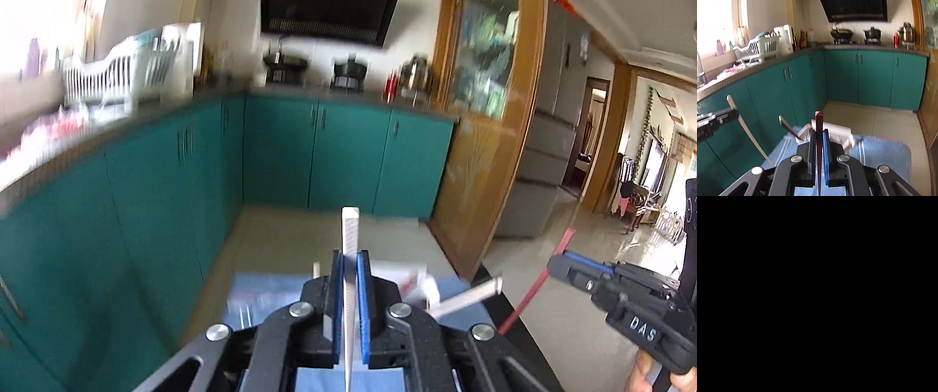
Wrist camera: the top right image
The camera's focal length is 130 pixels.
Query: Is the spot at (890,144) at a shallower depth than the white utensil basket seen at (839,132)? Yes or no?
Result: No
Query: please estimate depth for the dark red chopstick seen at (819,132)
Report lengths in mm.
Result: Around 121 mm
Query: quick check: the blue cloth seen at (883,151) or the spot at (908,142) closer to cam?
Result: The blue cloth seen at (883,151)
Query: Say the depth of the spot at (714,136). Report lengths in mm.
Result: Around 479 mm
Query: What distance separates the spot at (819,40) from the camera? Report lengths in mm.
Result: Around 1942 mm
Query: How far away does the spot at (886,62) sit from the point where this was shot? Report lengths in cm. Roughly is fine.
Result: Around 124 cm
